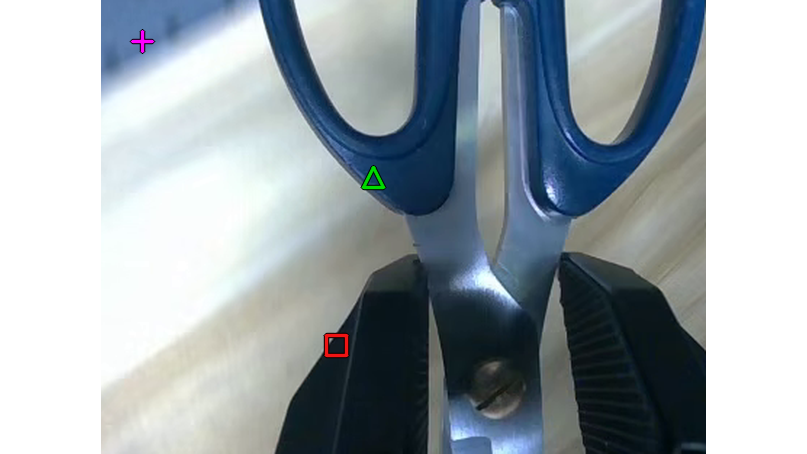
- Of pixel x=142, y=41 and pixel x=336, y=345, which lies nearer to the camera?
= pixel x=336, y=345
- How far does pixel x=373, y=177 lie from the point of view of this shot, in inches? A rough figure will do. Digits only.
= 3
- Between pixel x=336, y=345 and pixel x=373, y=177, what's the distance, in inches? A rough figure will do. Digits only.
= 1
